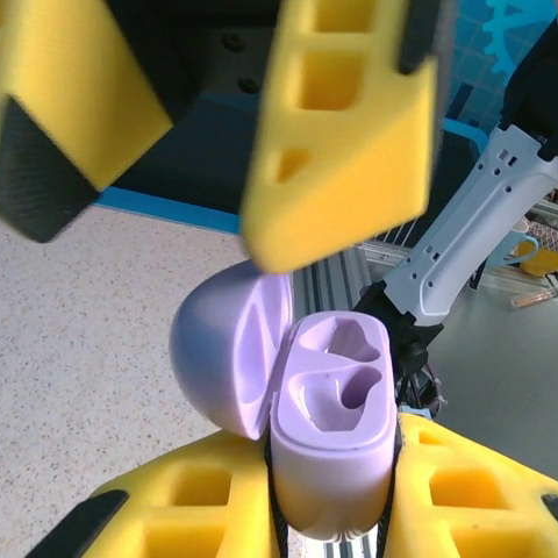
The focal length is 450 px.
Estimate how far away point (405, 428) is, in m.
0.080
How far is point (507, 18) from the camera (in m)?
0.590
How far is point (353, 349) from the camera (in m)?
0.091
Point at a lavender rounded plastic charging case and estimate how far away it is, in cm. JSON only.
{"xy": [312, 378], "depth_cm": 7.7}
